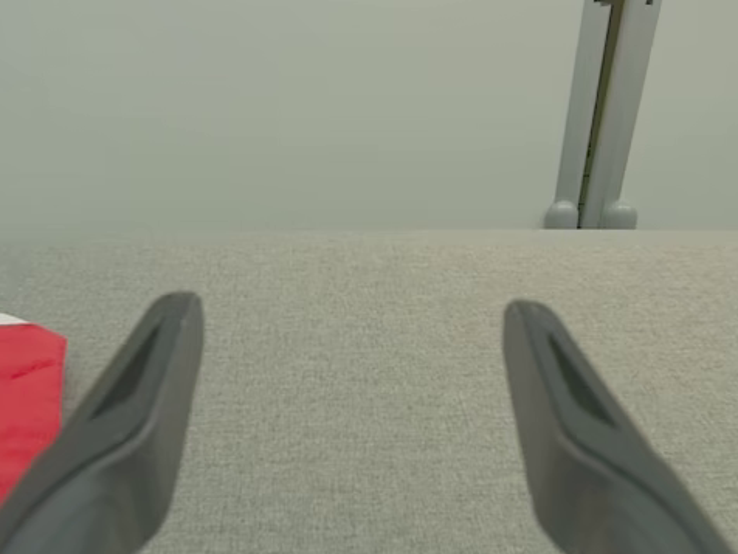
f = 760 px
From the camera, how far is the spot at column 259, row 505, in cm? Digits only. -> 28.4
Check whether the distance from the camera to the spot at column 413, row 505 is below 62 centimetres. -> Yep.
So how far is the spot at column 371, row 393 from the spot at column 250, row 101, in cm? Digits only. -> 56.7
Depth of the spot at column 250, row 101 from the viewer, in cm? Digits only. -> 83.5
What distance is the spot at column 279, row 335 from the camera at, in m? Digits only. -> 0.383
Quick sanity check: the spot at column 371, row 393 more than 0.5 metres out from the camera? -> Nope.
